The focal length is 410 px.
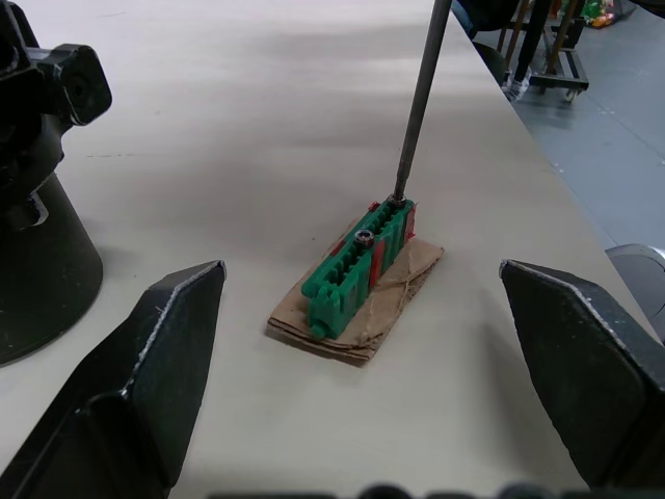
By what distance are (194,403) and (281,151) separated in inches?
4.13

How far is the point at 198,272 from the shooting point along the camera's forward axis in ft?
0.281

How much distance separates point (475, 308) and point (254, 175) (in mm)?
88

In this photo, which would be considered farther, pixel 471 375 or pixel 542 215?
pixel 542 215

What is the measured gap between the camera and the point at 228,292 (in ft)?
0.358

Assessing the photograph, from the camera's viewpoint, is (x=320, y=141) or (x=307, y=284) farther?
(x=320, y=141)

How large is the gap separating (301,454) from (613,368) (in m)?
0.057

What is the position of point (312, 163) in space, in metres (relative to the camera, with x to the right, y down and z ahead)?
(-0.007, -0.030, 0.155)

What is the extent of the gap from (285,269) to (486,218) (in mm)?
67

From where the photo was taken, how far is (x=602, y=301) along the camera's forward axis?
71 millimetres

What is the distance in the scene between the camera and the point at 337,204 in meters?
0.137

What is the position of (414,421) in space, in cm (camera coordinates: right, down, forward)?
(1.7, 3.7, 8.5)

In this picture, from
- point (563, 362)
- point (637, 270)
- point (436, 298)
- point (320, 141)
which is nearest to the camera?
point (563, 362)

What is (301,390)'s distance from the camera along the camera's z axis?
8.9 centimetres

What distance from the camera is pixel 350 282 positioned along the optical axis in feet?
0.317

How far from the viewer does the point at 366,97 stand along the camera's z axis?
19.8 cm

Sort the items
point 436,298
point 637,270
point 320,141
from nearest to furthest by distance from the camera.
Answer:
point 436,298 → point 320,141 → point 637,270

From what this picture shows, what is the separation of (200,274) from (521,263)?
0.073 m

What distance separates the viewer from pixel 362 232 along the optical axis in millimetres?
103

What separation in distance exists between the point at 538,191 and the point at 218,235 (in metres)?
0.110

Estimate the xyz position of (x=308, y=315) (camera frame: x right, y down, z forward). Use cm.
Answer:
(-0.6, 1.7, 10.1)

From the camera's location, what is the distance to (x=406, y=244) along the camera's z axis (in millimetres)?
122
